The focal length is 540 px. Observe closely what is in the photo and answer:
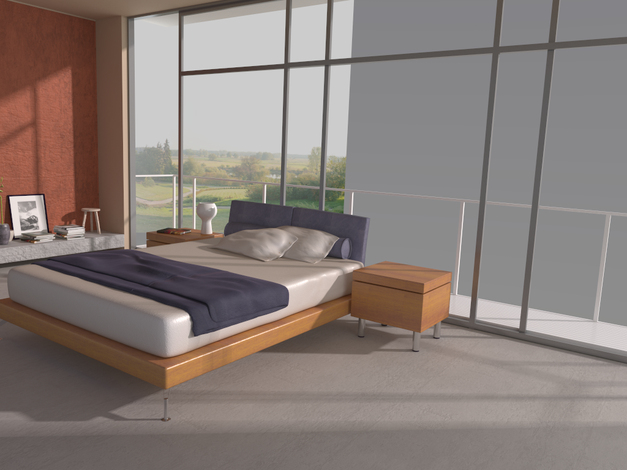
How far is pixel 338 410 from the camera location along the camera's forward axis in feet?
10.6

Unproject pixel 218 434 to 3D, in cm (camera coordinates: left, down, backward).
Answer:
(50, 106, -290)

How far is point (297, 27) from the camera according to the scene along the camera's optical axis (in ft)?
79.6

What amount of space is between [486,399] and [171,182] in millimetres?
22008

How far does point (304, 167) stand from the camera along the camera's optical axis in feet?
83.2

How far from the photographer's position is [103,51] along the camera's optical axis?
737 centimetres

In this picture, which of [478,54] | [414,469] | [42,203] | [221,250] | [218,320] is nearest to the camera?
[414,469]

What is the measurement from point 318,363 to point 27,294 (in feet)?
6.98

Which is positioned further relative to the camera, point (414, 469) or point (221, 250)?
point (221, 250)

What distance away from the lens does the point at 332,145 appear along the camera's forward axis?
2551 cm

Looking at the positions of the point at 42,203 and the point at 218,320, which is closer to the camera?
the point at 218,320

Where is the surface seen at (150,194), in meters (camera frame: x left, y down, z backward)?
(7.14, -1.76, -23.76)

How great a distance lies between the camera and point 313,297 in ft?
13.7

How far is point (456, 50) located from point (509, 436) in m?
3.18

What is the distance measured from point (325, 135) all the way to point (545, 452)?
366 centimetres

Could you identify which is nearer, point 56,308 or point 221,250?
point 56,308

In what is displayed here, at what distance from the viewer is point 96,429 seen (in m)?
2.89

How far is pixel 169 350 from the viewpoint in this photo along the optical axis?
3067 millimetres

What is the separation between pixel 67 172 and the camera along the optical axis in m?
7.35

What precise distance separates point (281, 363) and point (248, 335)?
1.56ft

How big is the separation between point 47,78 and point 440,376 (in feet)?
20.1

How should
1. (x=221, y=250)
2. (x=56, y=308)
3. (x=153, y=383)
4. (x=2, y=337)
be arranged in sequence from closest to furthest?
(x=153, y=383) < (x=56, y=308) < (x=2, y=337) < (x=221, y=250)

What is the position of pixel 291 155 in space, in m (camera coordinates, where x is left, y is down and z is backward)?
(1.03, -3.69, -25.10)
